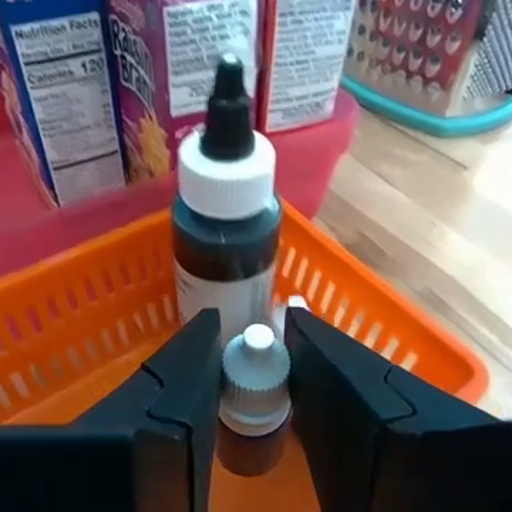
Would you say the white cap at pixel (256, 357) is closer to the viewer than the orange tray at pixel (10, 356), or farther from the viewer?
Closer
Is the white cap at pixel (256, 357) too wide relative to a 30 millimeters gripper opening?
No
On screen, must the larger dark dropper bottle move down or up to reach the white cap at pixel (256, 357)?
Down
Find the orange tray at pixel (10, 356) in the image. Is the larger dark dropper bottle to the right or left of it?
Right
